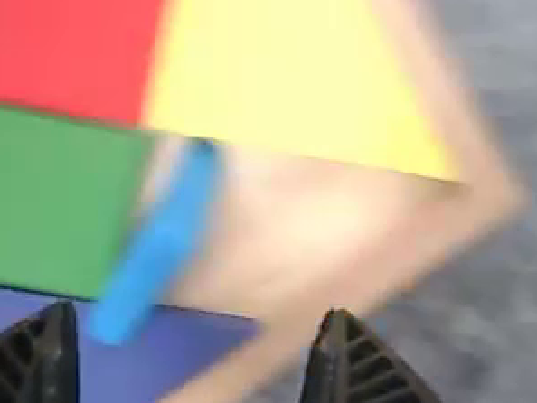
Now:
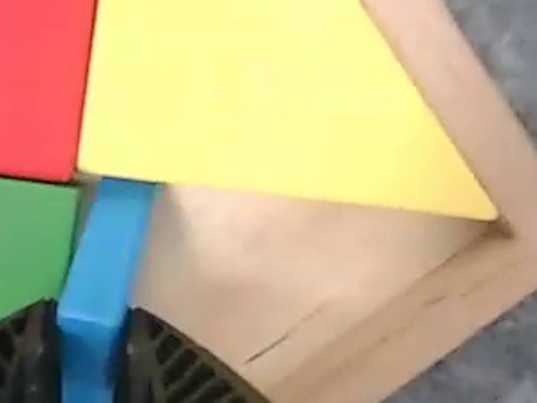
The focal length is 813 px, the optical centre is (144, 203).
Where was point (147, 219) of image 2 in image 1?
[190, 166]
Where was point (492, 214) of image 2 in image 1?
[450, 174]
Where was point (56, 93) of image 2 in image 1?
[134, 63]
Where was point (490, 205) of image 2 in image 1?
[449, 167]
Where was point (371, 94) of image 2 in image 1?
[364, 78]
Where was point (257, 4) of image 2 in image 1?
[284, 6]
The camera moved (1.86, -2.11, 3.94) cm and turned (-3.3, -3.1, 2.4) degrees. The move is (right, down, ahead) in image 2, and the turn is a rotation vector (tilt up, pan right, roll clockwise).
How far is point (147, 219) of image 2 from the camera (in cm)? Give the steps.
Same point in image 1: (190, 166)
Lens distortion: small
Without the rotation = (190, 166) rotated by (3.3, 3.1, -2.4) degrees = (232, 116)
Parallax in y = 116 - 219 = -103 px
Pixels from centre = 116 - 203 = -87 px
Depth = (focal length * move down - pixels from centre * move ahead) / parallax = (813 * (-2.11) - (-87) * 3.94) / (-103) = (-1715.43 - (-342.78)) / (-103) = -1372.65 / (-103) = 13.3 cm
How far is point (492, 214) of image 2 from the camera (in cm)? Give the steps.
Same point in image 1: (450, 174)
Lens distortion: small
Without the rotation = (450, 174) rotated by (3.3, 3.1, -2.4) degrees = (500, 112)
Parallax in y = 112 - 214 = -102 px
Pixels from centre = 112 - 203 = -91 px
Depth = (focal length * move down - pixels from centre * move ahead) / parallax = (813 * (-2.11) - (-91) * 3.94) / (-102) = (-1715.43 - (-358.54)) / (-102) = -1356.89 / (-102) = 13.3 cm
